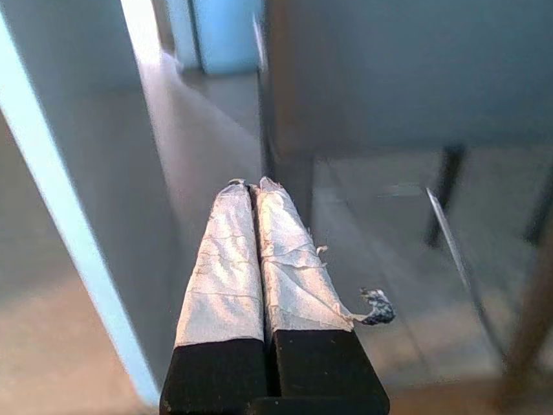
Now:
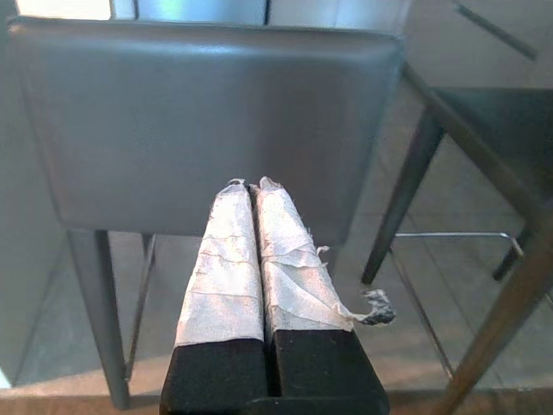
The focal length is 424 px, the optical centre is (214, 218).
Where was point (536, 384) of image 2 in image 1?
out of view
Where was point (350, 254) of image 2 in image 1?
[499, 216]
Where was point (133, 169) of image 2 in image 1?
[407, 48]
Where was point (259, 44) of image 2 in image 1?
out of view
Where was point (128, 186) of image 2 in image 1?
[392, 77]
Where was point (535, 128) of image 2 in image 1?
out of view
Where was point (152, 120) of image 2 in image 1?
out of view
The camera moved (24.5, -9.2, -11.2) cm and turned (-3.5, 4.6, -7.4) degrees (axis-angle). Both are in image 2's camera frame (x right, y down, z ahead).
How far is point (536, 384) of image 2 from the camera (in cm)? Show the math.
In image 1: out of view, so can't triangulate
Depth ≈ 96.1 cm
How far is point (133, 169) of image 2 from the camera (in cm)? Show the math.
In image 1: (407, 48)
Lens distortion: small
With the camera's turn undone = (407, 48) rotated by (3.5, -4.6, 7.4) degrees = (393, 48)
Parallax in x = 393 − 133 = 260 px
Pixels from centre = 393 − 214 = 179 px
Depth = (focal length × move right − pixels from centre × move ahead) ÷ parallax = (424 × 24.5 − 179 × (-11.2)) ÷ 260 = (10388 − (-2004.8)) ÷ 260 = 12392.8 ÷ 260 = 47.7 cm
